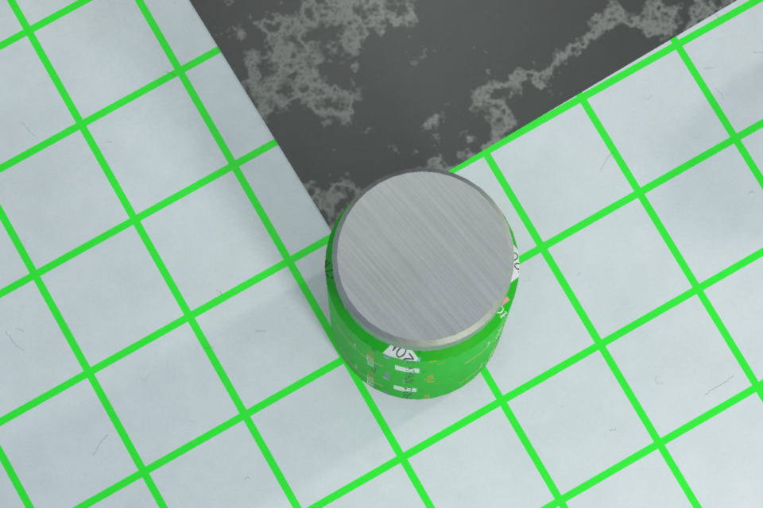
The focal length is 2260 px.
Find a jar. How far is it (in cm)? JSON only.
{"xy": [420, 282], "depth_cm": 85.9}
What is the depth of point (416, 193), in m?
0.865
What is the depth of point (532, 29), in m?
1.022
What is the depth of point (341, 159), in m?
1.010
